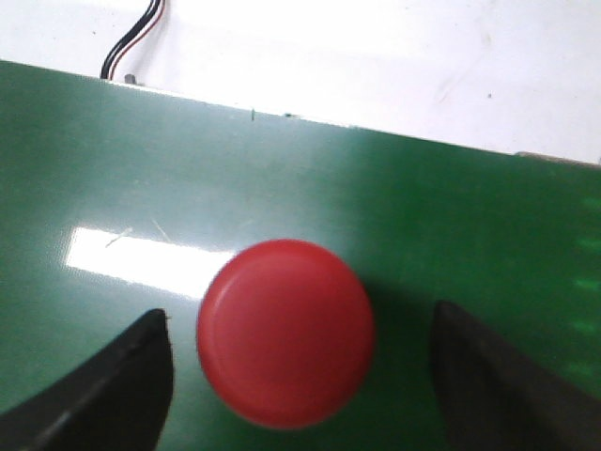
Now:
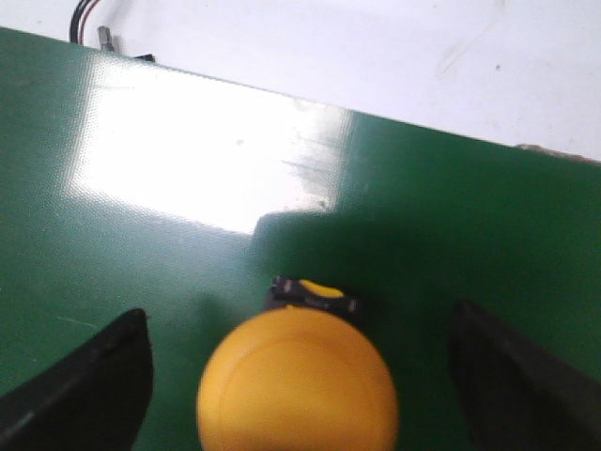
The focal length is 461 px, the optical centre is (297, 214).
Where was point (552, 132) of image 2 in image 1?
[545, 150]
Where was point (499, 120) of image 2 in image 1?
[495, 141]
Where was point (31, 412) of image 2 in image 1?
on the gripper
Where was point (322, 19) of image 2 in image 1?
[328, 60]
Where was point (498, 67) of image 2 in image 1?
[490, 95]
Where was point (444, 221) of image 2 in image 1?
[456, 221]
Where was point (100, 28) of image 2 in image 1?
[126, 76]
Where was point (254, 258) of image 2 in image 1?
hidden
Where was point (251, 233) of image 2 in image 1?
hidden
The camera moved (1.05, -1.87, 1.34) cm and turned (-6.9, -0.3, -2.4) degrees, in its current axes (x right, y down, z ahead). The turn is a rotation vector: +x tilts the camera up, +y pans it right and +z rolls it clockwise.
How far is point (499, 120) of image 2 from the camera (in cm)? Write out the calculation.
Same point in image 1: (495, 141)
Lens distortion: small
With the camera's turn undone = (495, 141) rotated by (6.9, 0.3, 2.4) degrees = (507, 91)
Disparity in y = 91 - 120 = -29 px
Pixels from centre = 91 - 214 = -123 px
Depth = (focal length * move down - pixels from centre * move ahead) / disparity = (461 * (-1.87) - (-123) * 1.34) / (-29) = (-862.07 - (-164.82)) / (-29) = -697.25 / (-29) = 24.0 cm
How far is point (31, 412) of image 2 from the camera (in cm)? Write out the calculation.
Same point in image 1: it moves with the camera, so can't triangulate
Depth ≈ 7.1 cm
